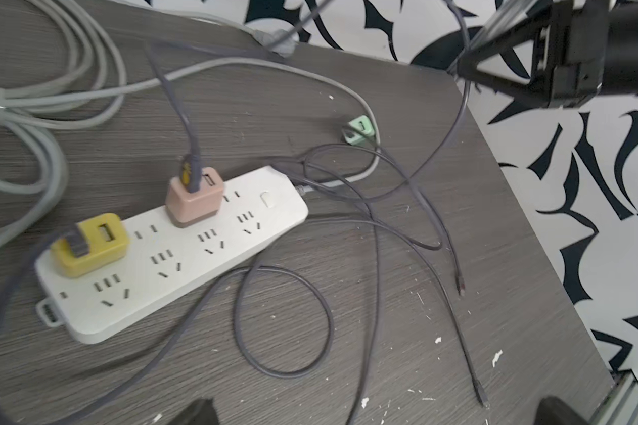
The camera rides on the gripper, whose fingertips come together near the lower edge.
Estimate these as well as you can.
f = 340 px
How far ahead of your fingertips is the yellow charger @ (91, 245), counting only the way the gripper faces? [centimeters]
14cm
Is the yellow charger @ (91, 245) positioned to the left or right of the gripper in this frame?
left
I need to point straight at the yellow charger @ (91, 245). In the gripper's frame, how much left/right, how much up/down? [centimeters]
left 19cm, down 3cm
